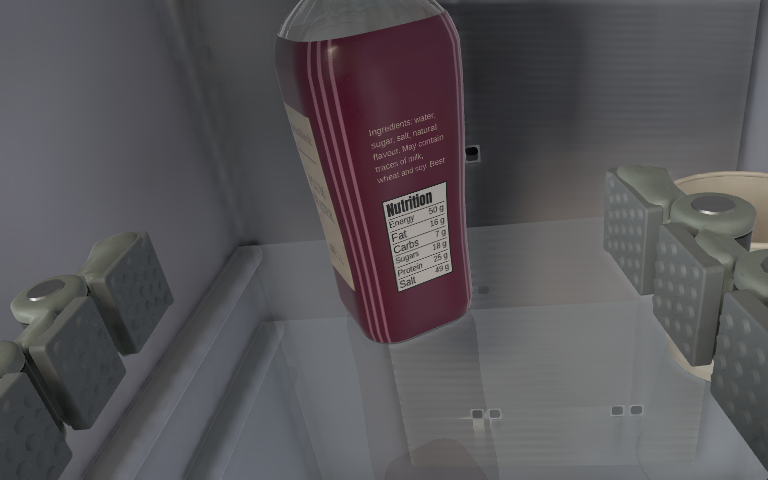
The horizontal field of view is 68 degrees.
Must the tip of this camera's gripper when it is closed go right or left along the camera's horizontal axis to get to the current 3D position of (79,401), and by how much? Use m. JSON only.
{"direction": "left", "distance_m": 0.059}

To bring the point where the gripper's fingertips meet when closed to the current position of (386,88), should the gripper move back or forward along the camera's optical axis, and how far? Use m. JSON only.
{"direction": "forward", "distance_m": 0.119}

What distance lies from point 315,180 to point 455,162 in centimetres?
7.7

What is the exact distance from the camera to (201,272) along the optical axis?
1.448ft

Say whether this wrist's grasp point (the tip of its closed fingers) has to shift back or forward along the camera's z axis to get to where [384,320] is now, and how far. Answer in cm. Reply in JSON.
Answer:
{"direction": "forward", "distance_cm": 18.3}

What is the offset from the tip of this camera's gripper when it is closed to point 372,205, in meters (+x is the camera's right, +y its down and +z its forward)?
(-0.004, -0.017, 0.145)

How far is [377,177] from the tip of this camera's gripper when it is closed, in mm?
141

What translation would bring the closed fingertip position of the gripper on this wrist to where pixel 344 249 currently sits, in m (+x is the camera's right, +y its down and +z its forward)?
(-0.020, 0.006, 0.170)

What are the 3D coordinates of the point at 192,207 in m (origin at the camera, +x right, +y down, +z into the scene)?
(-0.146, -0.025, 0.436)

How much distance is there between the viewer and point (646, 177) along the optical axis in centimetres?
12.9

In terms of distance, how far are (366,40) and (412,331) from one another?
168 mm

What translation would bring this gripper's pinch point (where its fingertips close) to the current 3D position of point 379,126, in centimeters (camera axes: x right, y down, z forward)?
(0.0, -5.4, 12.5)

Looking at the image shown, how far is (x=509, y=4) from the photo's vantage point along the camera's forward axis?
38.3 cm

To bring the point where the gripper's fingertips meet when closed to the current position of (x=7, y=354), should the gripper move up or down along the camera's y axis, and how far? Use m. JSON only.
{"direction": "down", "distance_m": 0.022}

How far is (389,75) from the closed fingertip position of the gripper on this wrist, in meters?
0.140

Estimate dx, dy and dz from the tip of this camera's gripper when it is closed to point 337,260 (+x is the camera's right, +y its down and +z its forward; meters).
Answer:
(-0.026, 0.013, 0.197)

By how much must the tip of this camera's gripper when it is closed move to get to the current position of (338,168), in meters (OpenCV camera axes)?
(-0.020, -0.035, 0.135)

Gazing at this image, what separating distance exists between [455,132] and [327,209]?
0.082 m

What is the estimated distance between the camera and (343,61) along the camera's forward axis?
25.8cm

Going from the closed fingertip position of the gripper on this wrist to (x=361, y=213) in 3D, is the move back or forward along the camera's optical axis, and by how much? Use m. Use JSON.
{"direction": "forward", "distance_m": 0.147}
